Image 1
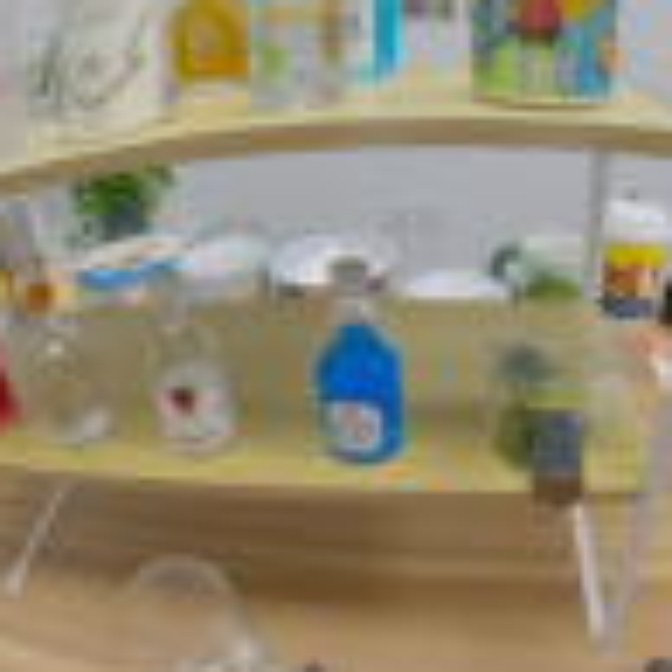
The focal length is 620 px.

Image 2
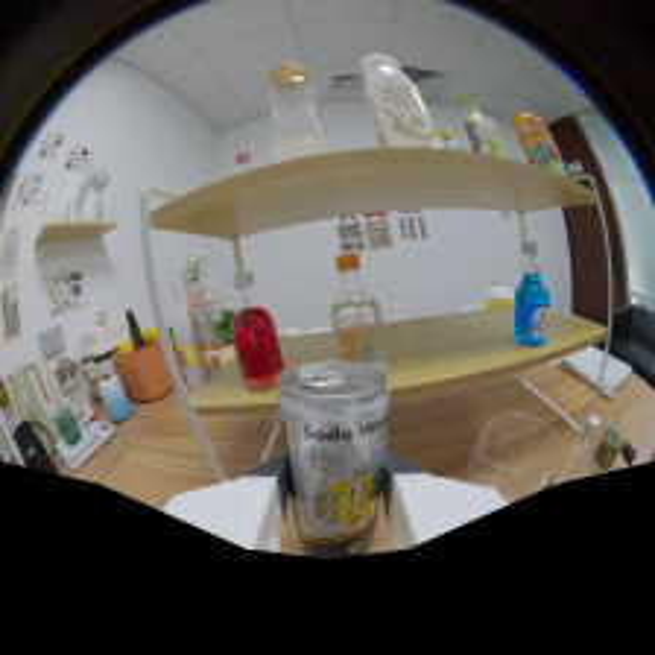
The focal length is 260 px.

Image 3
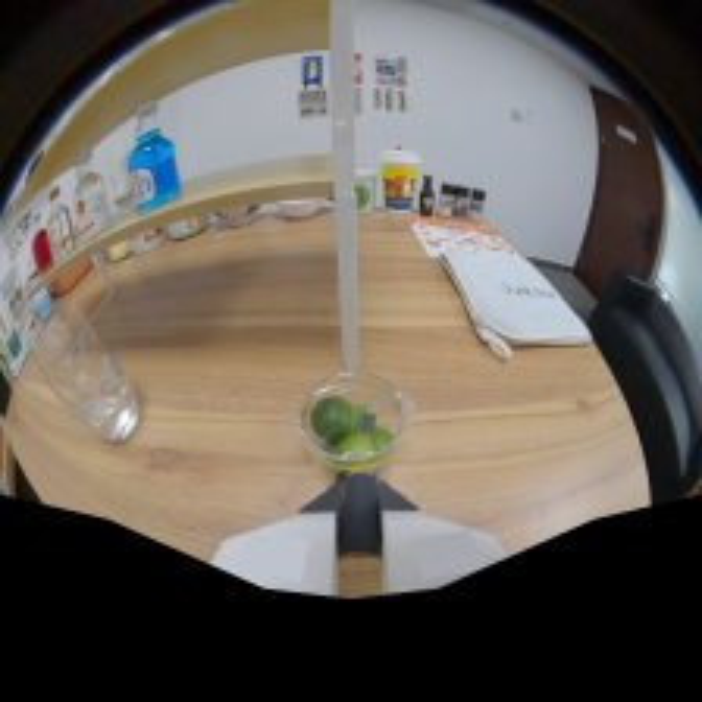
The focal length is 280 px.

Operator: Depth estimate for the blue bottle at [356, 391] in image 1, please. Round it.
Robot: 28 cm
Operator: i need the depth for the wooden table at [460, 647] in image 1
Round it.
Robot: 36 cm
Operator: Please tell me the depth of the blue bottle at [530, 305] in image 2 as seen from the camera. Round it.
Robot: 18 cm
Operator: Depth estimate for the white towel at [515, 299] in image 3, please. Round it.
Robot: 29 cm
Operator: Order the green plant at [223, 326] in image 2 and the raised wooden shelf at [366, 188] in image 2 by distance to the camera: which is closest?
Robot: the raised wooden shelf
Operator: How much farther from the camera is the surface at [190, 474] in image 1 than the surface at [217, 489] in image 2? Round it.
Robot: 23 cm
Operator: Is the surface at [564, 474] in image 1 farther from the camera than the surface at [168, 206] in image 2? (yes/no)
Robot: yes
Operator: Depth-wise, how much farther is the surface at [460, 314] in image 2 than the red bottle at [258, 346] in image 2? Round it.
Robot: 14 cm
